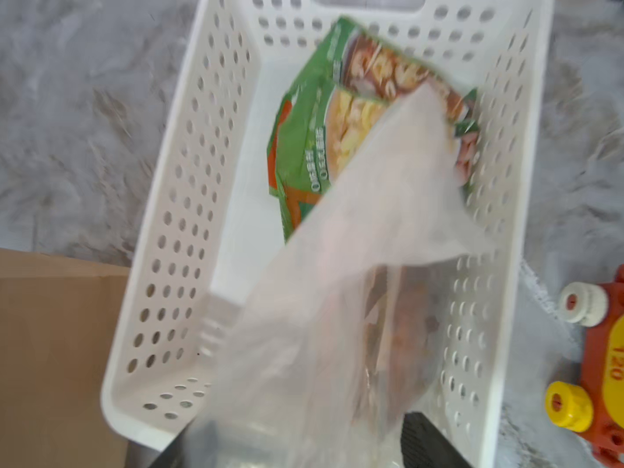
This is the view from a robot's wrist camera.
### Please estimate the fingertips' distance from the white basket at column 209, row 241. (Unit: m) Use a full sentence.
From the fingertips, the distance to the white basket at column 209, row 241 comes to 0.180 meters.

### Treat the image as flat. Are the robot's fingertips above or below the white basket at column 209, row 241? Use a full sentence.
The robot's fingertips appear below the white basket at column 209, row 241 in the image.

